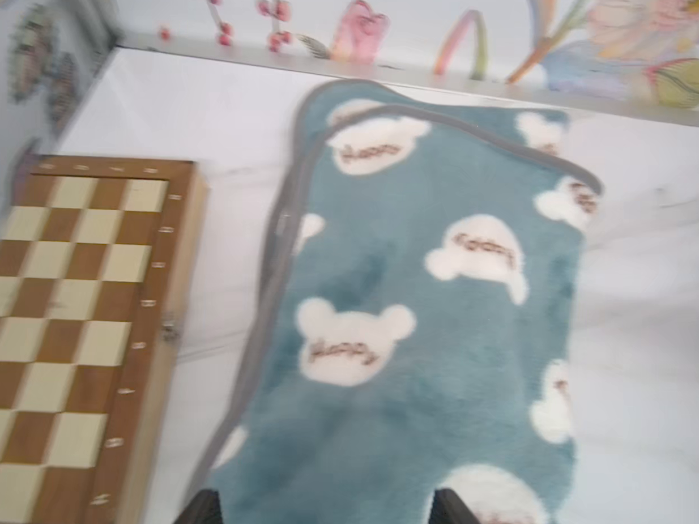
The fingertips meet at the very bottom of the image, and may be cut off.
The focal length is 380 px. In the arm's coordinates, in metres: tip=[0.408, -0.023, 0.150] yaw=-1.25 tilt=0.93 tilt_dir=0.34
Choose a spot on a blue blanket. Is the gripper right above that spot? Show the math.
Blue blanket: pixel (437, 282)
Where the gripper would land: (334, 504)
Offset right in the picture ~ 0.062 m
Offset up in the picture ~ 0.111 m
Picture right, in the arm's axes = (cos(yaw), sin(yaw)) = (cos(-1.25), sin(-1.25)) = (0.315, -0.949)
Picture up, in the arm's axes = (-sin(yaw), cos(yaw)) = (0.949, 0.315)
Move = offset right * picture right + offset up * picture up = 0.062 * (0.315, -0.949) + 0.111 * (0.949, 0.315) = (0.125, -0.024) m
Goal = tip + move = (0.408, -0.023) + (0.125, -0.024) = (0.533, -0.047) m
Distance to move = sqrt(0.125**2 + (-0.024)**2) = 0.127 m
Lined up (within 0.02 m)? 0.127 >= 0.02, so no
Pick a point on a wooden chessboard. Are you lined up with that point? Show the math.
Wooden chessboard: pixel (21, 483)
Where the gripper would land: (334, 504)
Offset right in the picture ~ -0.162 m
Offset up in the picture ~ 0.010 m
Picture right, in the arm's axes = (cos(yaw), sin(yaw)) = (cos(-1.25), sin(-1.25)) = (0.315, -0.949)
Picture up, in the arm's axes = (-sin(yaw), cos(yaw)) = (0.949, 0.315)
Move = offset right * picture right + offset up * picture up = -0.162 * (0.315, -0.949) + 0.010 * (0.949, 0.315) = (-0.042, 0.157) m
Goal = tip + move = (0.408, -0.023) + (-0.042, 0.157) = (0.366, 0.134) m
Distance to move = sqrt((-0.042)**2 + 0.157**2) = 0.163 m
Lined up (within 0.02 m)? 0.163 >= 0.02, so no
